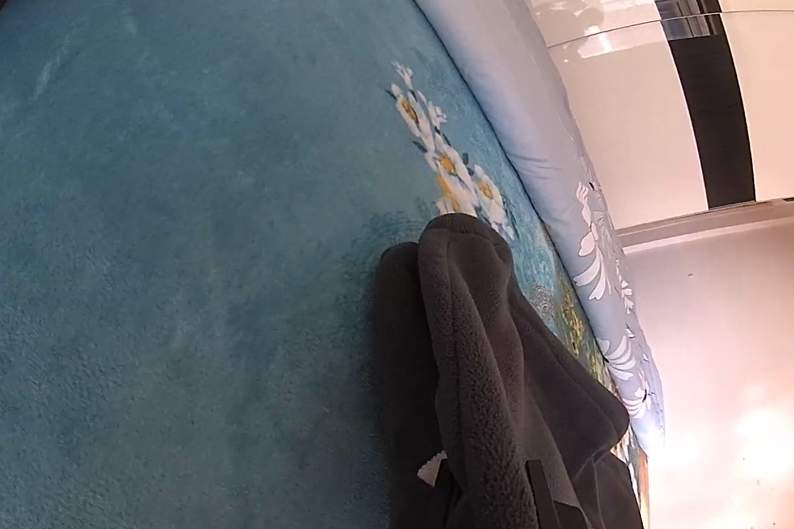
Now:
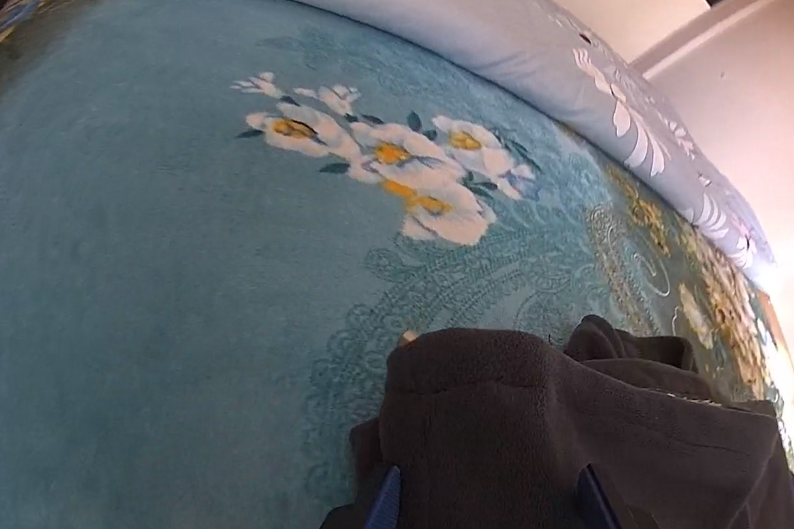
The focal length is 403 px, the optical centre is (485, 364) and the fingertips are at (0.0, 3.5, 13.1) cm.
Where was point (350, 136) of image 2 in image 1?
[433, 138]
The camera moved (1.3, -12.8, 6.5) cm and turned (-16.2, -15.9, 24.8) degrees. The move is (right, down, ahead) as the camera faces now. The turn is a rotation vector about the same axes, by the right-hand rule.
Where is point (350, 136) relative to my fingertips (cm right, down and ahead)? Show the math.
In image 1: (433, 138)
Lens distortion: significant, but it mostly cancels in the depth
Without the rotation = (433, 138) rotated by (16.2, 15.9, -24.8) degrees = (409, 0)
Shift in y = 0 − 136 = -136 px
Pixels from centre = 0 − 364 = -364 px
Depth = (focal length × move down − pixels from centre × move ahead) ÷ shift = (403 × (-12.8) − (-364) × 6.5) ÷ (-136) = (-5158.4 − (-2366)) ÷ (-136) = -2792.4 ÷ (-136) = 20.5 cm
Right of the camera ≈ -8.2 cm
Down from the camera ≈ -13.8 cm
From the fingertips = (right, down, depth) − fingertips = (-8.2, -13.8, 20.5) − (0.0, 3.5, 13.1) = (-8.2, -17.3, 7.4) cm
Between the fingers? no
